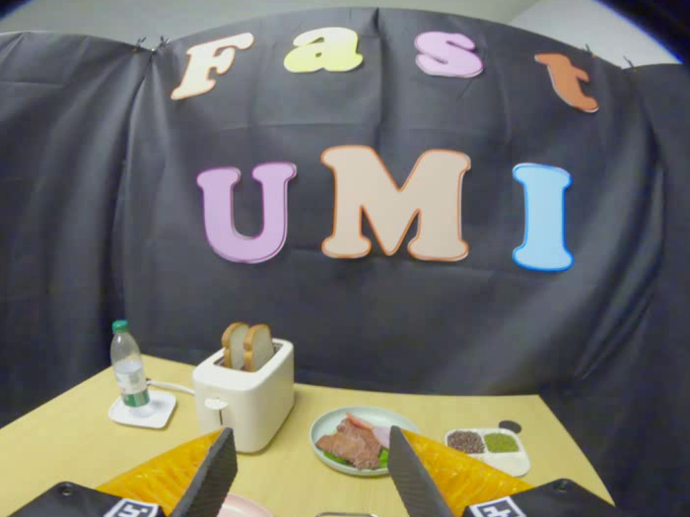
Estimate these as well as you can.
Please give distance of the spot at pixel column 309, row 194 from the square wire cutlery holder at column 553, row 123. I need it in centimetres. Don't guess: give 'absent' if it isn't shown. absent
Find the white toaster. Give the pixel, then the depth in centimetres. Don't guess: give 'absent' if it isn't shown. column 242, row 395, 42.9 cm
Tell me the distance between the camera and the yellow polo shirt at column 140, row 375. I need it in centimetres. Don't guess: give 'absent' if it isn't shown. absent
